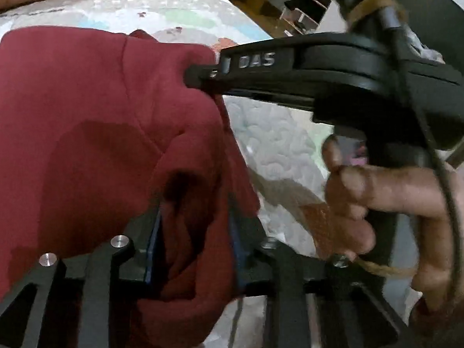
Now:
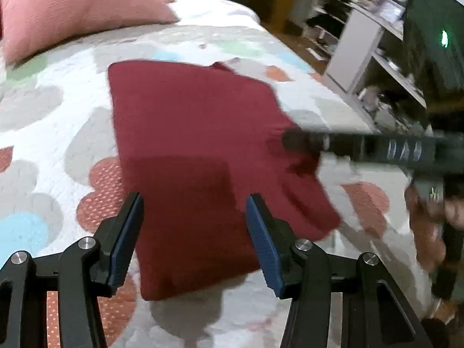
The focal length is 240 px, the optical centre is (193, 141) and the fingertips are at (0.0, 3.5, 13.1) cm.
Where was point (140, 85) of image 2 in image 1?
[31, 57]
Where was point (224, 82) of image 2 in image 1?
[141, 50]
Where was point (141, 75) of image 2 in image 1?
[35, 45]
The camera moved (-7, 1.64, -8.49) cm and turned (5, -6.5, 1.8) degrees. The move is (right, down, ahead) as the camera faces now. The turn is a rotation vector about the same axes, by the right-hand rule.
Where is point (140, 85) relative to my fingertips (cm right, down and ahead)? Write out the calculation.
In image 1: (31, 57)
Lens distortion: too large to triangulate
Depth ≈ 25.6 cm
Right of the camera ≈ -5.9 cm
Down from the camera ≈ -6.2 cm
From the fingertips = (right, down, depth) - fingertips = (-5.9, -6.2, 25.6) - (0.0, 3.5, 13.1) = (-5.9, -9.7, 12.5) cm
Between the fingers? no
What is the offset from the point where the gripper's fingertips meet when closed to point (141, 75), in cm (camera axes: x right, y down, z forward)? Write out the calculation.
In image 1: (35, 45)
Lens distortion: too large to triangulate
Depth ≈ 26.4 cm
Right of the camera ≈ -6.0 cm
Down from the camera ≈ -7.6 cm
From the fingertips = (right, down, depth) - fingertips = (-6.0, -7.6, 26.4) - (0.0, 3.5, 13.1) = (-6.0, -11.1, 13.3) cm
Between the fingers? no
